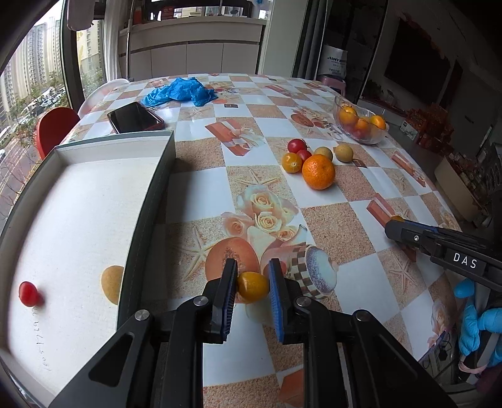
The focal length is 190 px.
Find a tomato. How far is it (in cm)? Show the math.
Pixel: (291, 162)
Edge pixels: (291, 152), (291, 173)
Apparent span = 173 - 152 = 21 px
Real span ≈ 2.4 cm
Distance from the camera = focal length · real span / apparent span = 190 · 2.4 / 21 = 21.7 cm
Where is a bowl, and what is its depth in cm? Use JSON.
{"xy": [356, 126], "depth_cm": 28.1}
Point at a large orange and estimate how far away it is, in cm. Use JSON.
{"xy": [317, 170], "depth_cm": 18.8}
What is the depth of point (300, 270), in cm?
14.7
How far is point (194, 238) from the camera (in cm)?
15.2
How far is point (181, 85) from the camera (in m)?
0.309
